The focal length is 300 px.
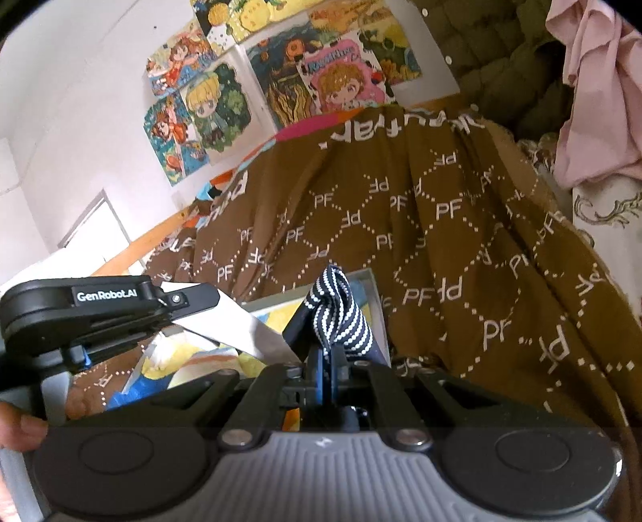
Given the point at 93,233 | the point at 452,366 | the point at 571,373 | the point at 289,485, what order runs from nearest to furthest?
the point at 289,485 < the point at 571,373 < the point at 452,366 < the point at 93,233

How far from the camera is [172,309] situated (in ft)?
0.59

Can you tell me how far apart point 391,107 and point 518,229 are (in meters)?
0.43

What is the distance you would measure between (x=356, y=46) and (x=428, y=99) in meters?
0.29

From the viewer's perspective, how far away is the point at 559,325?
0.15 m

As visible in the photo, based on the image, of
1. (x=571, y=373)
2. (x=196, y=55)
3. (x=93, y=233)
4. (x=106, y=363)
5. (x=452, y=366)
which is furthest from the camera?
(x=93, y=233)

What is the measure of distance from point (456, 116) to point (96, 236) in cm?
194.9

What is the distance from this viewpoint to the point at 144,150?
1.09 meters

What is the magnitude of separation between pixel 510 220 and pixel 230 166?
1034mm

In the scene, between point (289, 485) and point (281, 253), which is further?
point (281, 253)

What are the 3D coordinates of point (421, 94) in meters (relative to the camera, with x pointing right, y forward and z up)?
(0.310, 0.793, 0.597)

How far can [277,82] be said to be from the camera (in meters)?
0.86

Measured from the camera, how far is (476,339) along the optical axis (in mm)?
224

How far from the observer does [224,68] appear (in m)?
0.85

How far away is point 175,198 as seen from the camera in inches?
46.82

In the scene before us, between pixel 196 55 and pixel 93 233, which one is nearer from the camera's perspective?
pixel 196 55

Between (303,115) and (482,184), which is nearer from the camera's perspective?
(482,184)

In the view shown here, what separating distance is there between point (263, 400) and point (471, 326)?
21.7 centimetres

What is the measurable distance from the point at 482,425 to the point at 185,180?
1335 millimetres

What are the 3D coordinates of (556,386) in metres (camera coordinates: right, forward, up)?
(0.146, 0.136, -0.068)

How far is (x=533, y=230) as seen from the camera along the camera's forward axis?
253mm

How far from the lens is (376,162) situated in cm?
47.6

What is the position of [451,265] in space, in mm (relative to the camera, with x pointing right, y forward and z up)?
(127, 281, 14)
